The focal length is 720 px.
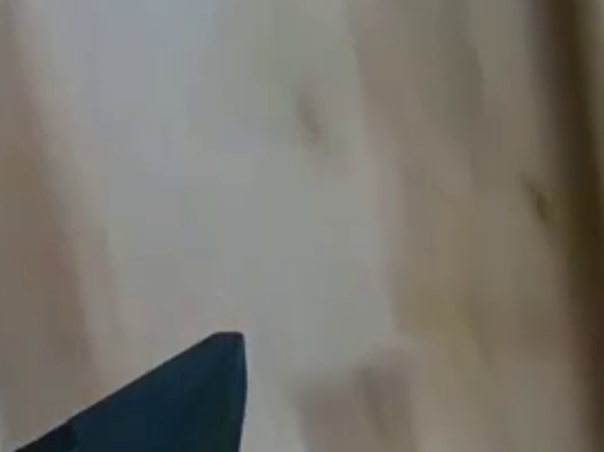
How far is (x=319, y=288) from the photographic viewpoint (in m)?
0.246

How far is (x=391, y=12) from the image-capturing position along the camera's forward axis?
0.250m

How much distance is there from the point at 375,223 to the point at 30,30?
0.123 meters

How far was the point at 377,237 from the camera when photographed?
253 mm

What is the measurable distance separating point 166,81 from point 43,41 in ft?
0.115

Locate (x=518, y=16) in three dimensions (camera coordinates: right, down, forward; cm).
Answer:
(8.3, -8.0, 27.0)

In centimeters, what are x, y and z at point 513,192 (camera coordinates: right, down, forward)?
(8.3, -1.3, 27.4)

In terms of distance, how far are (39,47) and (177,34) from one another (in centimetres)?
3.9

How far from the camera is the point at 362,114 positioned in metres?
0.248

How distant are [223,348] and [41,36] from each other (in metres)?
0.144

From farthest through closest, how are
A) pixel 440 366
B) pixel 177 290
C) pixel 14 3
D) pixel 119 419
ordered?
pixel 440 366
pixel 177 290
pixel 14 3
pixel 119 419

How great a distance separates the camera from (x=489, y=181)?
0.269m

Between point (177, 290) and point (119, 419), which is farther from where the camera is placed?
point (177, 290)

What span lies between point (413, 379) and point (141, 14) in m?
0.155

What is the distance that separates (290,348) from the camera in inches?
9.59

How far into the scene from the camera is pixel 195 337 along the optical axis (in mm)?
231

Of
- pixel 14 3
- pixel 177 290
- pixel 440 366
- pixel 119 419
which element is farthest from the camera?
pixel 440 366

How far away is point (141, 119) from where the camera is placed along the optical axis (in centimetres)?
22.1

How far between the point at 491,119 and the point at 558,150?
35mm

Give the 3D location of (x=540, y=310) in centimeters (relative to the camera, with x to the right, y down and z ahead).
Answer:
(9.7, 3.4, 28.2)

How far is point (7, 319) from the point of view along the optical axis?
21.1cm

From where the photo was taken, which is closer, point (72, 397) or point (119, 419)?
point (119, 419)

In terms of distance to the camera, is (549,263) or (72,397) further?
(549,263)
